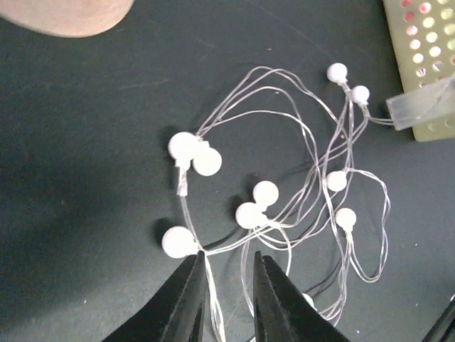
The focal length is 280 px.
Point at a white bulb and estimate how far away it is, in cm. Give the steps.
Position in the image: (179, 244)
Opposite edges: (162, 247), (193, 237)
Apparent size = sqrt((193 - 162)**2 + (247 - 237)**2) = 33 px
True size ~ 1.6 cm
Distance = focal length * true size / apparent size = 280 * 1.6 / 33 = 13.6 cm
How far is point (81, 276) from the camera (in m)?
0.122
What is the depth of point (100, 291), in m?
0.125
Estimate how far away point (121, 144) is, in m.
0.137
